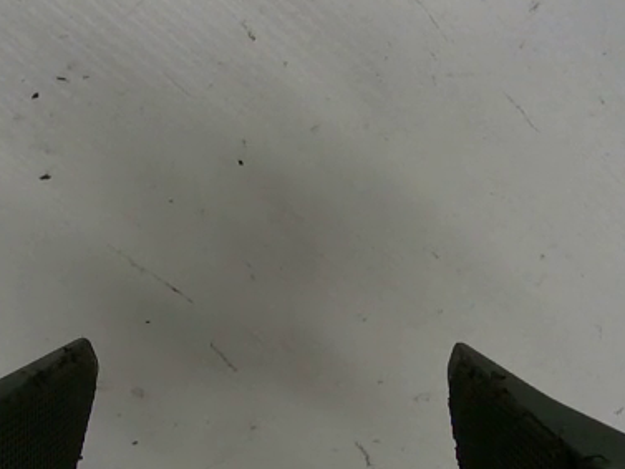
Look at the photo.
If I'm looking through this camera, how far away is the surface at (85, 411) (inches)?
5.5
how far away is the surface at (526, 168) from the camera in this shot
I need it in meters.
0.236
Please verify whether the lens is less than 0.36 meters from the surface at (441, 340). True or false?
True.
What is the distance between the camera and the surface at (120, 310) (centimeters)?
25.0
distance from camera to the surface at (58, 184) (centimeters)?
22.9
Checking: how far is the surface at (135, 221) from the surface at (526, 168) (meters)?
0.142
